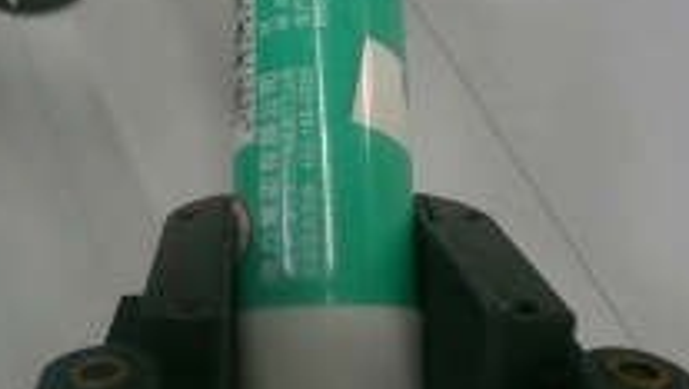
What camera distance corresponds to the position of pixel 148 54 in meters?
0.18

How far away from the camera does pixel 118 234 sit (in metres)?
0.17

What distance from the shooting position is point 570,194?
156 mm

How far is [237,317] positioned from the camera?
0.09 metres

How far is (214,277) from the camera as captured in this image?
0.262ft

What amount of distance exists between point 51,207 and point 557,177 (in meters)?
0.12

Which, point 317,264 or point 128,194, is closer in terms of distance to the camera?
point 317,264

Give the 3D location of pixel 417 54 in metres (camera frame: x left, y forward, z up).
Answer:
(-0.016, 0.171, 0.032)

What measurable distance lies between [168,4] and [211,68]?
0.077 ft

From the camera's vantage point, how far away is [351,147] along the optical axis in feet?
0.30

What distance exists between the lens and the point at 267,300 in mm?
88

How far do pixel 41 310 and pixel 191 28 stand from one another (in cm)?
7.9

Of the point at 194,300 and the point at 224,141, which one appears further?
the point at 224,141

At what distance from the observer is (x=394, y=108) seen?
0.316ft

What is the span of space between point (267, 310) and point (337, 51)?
0.03 meters

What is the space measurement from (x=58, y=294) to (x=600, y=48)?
0.13 meters

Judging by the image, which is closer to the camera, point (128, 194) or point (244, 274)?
point (244, 274)

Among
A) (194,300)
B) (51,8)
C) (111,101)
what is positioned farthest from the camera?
(111,101)

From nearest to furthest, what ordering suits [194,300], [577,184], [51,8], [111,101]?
[194,300]
[51,8]
[577,184]
[111,101]

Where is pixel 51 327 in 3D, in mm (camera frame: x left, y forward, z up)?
(68, 160, -31)

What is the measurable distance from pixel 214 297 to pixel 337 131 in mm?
28

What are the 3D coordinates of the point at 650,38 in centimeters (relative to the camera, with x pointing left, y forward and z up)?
(-6.5, 16.5, 3.4)

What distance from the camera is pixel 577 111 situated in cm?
16.2
